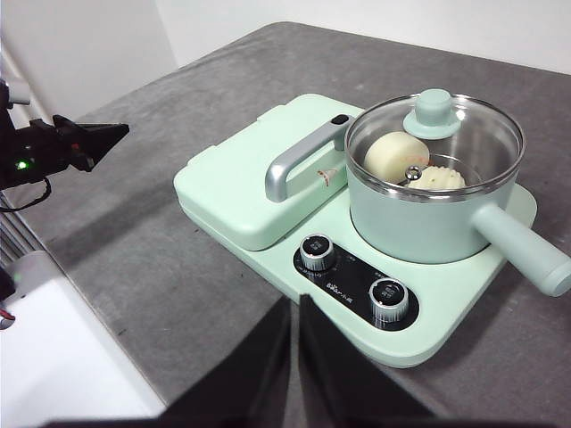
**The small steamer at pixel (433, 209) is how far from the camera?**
About 0.336 meters.

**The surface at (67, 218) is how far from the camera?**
About 0.602 meters.

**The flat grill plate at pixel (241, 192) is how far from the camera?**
About 0.448 meters.

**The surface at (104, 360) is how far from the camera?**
About 0.421 meters.

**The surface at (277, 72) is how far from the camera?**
About 0.856 meters.

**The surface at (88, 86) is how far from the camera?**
About 1.444 meters.

